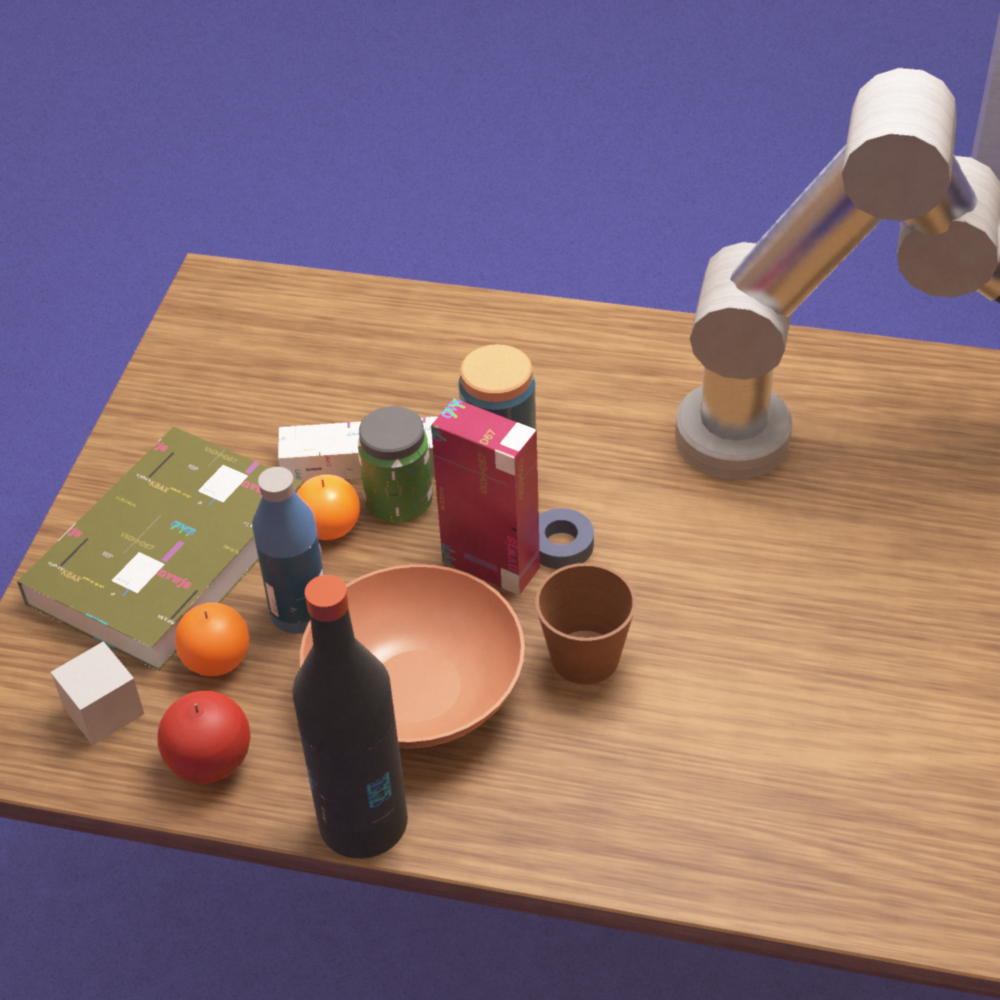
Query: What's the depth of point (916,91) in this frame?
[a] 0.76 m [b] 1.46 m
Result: [b] 1.46 m
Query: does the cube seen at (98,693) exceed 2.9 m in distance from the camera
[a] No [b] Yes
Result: [a] No
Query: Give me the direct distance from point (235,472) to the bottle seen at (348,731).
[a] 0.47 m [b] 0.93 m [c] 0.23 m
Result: [a] 0.47 m
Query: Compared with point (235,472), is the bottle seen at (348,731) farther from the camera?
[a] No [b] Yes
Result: [a] No
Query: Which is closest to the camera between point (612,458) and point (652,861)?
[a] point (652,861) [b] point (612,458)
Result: [a] point (652,861)
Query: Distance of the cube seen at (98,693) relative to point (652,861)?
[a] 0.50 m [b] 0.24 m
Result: [a] 0.50 m
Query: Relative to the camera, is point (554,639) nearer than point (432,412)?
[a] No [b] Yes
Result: [b] Yes
